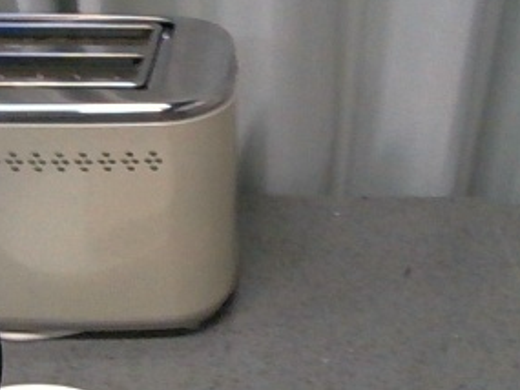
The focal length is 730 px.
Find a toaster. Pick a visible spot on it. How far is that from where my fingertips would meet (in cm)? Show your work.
Where the fingertips would meet: at (282, 334), depth ≈ 10.0 cm
Toaster: at (39, 161), depth ≈ 41.7 cm
Forward = object depth − fingertip depth = 41.7 − 10.0 = 31.7 cm
Right of the fingertips ≈ -11.5 cm
Down from the fingertips ≈ -2.8 cm
Distance = √(forward² + right² + down²) = √(31.7² + (-11.5)² + (-2.8)²) = 33.8 cm
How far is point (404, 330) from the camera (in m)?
0.51
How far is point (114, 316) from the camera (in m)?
0.48
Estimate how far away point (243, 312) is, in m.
0.52
